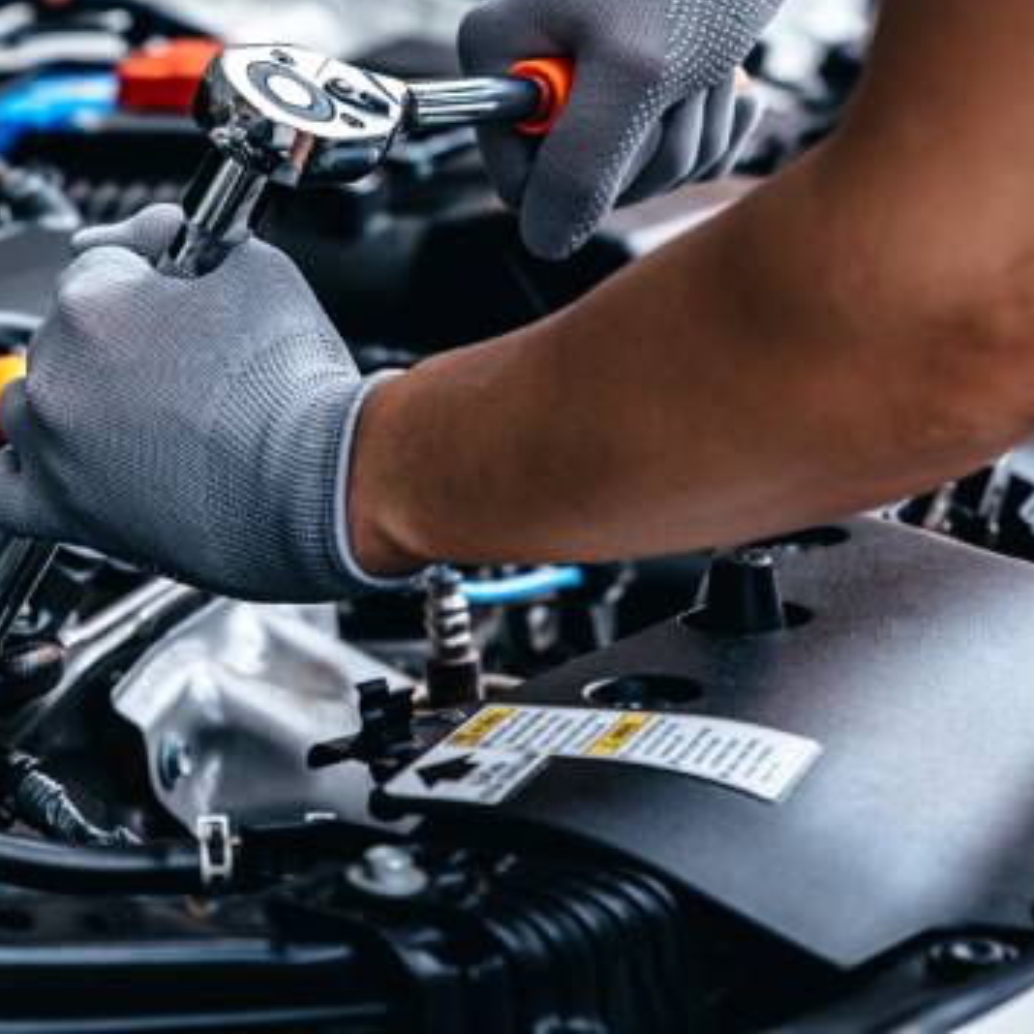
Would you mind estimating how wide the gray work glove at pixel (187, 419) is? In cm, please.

Probably around 12 centimeters.

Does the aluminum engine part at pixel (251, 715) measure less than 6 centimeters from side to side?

no

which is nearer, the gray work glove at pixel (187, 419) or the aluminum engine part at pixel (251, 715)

That's the gray work glove.

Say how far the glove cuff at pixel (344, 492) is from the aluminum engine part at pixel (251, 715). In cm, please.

Approximately 35 centimeters.

